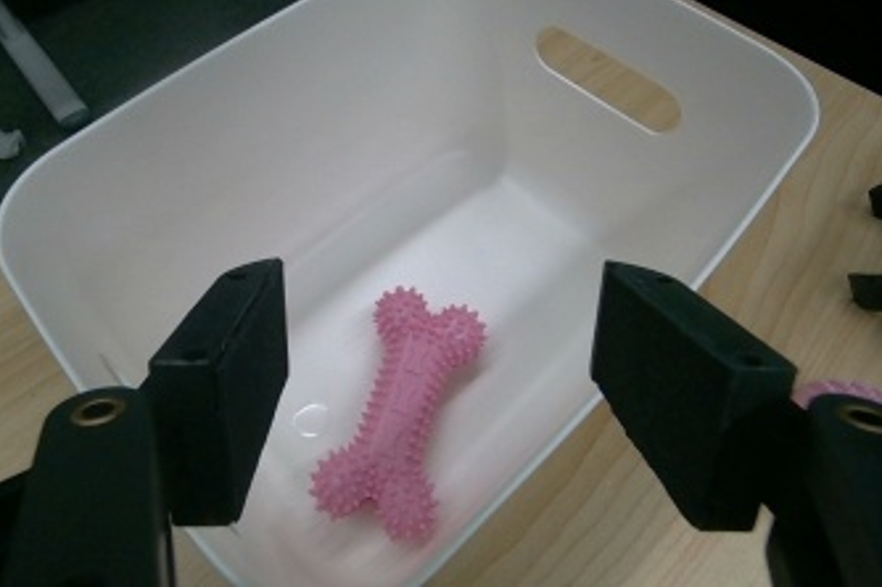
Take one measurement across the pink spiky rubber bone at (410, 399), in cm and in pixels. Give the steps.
Physical size ≈ 9.6 cm
Edges: (373, 500), (444, 309)
Size in pixels = √((444 - 373)² + (500 - 309)²) = 204 px
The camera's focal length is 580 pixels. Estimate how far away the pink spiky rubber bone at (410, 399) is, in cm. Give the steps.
Depth = focal length × physical size / size in pixels = 580 × 9.6 / 204 = 27.3 cm
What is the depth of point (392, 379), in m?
0.272
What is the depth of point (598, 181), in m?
0.321
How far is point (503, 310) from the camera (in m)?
0.326
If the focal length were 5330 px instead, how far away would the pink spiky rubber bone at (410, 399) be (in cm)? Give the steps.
Depth = focal length × physical size / size in pixels = 5330 × 9.6 / 204 = 250.8 cm
